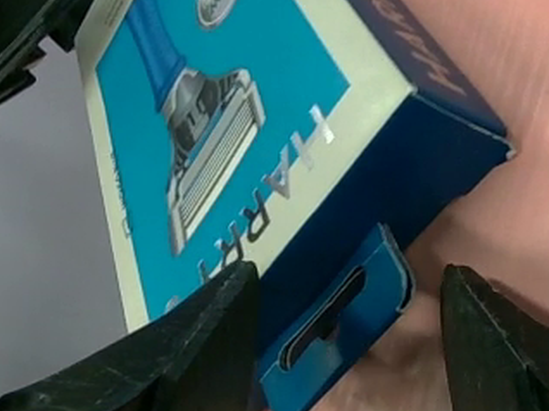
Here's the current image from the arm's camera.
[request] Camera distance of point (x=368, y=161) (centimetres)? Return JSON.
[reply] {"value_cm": 13.7}
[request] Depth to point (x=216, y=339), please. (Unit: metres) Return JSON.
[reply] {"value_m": 0.112}
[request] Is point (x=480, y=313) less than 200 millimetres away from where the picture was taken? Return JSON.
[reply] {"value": true}
